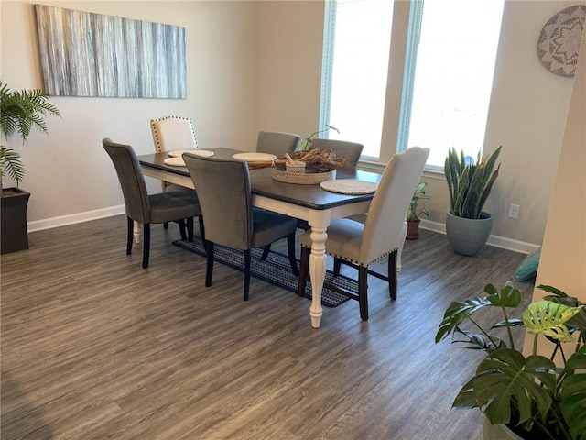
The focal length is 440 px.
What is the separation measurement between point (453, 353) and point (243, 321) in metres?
1.16

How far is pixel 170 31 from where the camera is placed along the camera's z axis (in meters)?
4.48

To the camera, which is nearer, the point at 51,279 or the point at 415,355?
the point at 415,355

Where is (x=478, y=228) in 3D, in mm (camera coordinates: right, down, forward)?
(1499, 70, 3539)

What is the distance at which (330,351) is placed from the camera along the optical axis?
2264 mm

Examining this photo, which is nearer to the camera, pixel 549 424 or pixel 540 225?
pixel 549 424

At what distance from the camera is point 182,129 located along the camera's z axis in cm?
400

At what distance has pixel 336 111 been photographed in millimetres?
5031

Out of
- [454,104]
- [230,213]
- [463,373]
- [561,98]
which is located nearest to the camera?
[463,373]

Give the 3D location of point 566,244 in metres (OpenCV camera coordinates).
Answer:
(0.86, 0.08, 1.38)

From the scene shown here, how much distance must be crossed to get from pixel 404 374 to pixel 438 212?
2578 millimetres

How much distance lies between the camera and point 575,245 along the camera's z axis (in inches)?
53.6

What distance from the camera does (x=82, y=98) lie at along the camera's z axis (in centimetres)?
398

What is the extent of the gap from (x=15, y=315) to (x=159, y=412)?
50.2 inches

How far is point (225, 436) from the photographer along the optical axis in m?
1.68

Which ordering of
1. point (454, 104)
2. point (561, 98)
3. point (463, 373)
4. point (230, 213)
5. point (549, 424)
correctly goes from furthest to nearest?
point (454, 104) → point (561, 98) → point (230, 213) → point (463, 373) → point (549, 424)

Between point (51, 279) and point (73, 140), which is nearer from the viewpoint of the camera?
point (51, 279)

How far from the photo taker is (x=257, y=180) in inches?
110

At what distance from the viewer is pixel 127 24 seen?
412 centimetres

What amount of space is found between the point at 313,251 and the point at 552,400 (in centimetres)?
133

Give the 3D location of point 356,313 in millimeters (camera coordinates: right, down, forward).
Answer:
(387, 566, 2664)

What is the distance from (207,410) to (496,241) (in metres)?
3.15

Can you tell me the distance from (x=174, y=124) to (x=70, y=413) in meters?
2.72
